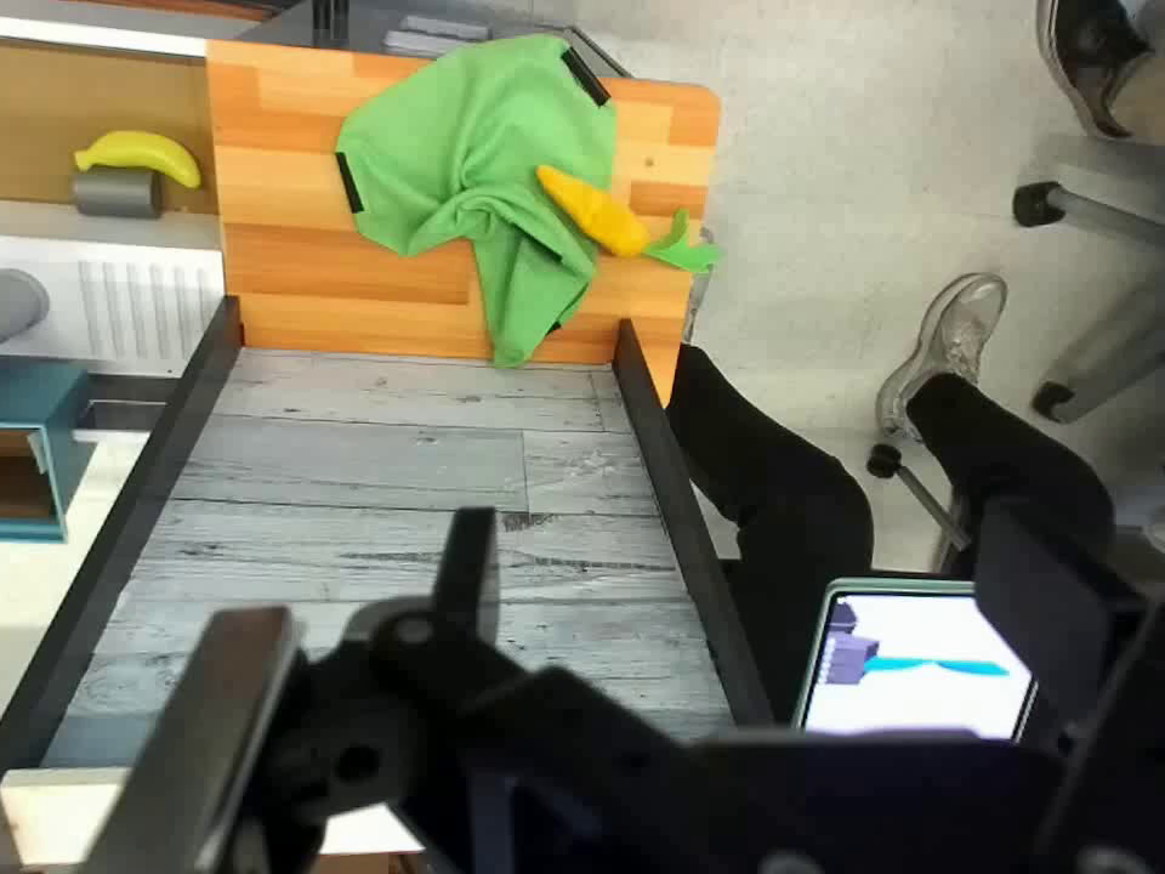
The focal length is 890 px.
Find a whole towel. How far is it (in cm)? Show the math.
Pixel: (477, 135)
Opposite edges: (405, 79), (595, 269)
Size in the image = √((595 - 405)² + (269 - 79)²) = 269 px
Physical size ≈ 19.4 cm
Distance = focal length · physical size / size in the image = 890 · 19.4 / 269 = 64.2 cm
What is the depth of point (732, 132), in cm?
122.0
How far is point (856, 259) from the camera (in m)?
1.330
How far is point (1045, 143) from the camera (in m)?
1.272
